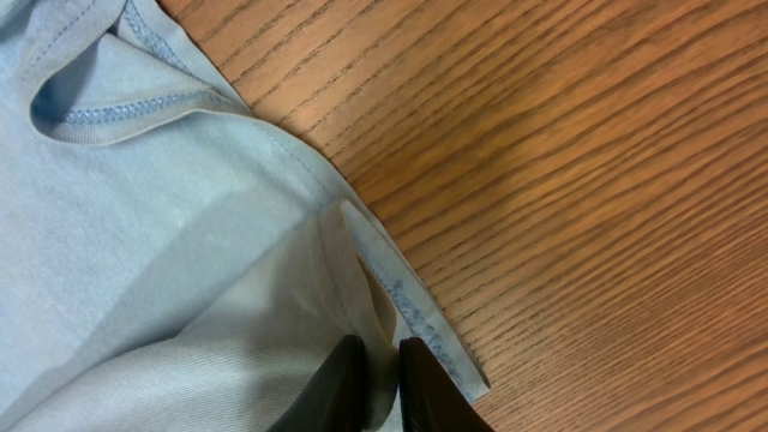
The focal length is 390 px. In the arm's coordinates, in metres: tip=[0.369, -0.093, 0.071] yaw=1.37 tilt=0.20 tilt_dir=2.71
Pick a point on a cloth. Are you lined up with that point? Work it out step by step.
Cloth: at (201, 257)
Going straight down, the gripper lands at: (373, 254)
Error right in the picture ≈ -0.076 m
Error up in the picture ≈ -0.002 m
Picture right, in the arm's axes = (cos(yaw), sin(yaw)) = (cos(1.37), sin(1.37)) = (0.199, 0.980)
Picture up, in the arm's axes = (-sin(yaw), cos(yaw)) = (-0.980, 0.199)
Move = error right × picture right + error up × picture up = -0.076 × (0.199, 0.980) + (-0.002) × (-0.980, 0.199) = (-0.013, -0.075) m
New position = tip + move = (0.369, -0.093) + (-0.013, -0.075) = (0.356, -0.168) m
Length of the move = √((-0.013)² + (-0.075)²) = 0.076 m
Lined up (within 0.02 m)? 0.076 ≥ 0.02, so no
